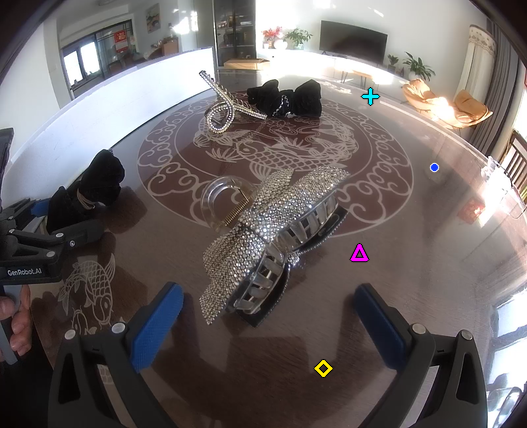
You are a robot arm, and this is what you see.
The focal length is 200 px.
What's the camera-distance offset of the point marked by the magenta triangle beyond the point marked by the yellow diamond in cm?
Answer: Roughly 4.2 centimeters
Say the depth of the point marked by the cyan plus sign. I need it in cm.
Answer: Roughly 36.2 centimeters
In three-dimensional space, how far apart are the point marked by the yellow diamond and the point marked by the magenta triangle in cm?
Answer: Roughly 8.0 centimeters
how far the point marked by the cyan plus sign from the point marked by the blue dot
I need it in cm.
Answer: Roughly 27.7 centimeters
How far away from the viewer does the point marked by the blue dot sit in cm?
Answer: Roughly 20.0 centimeters
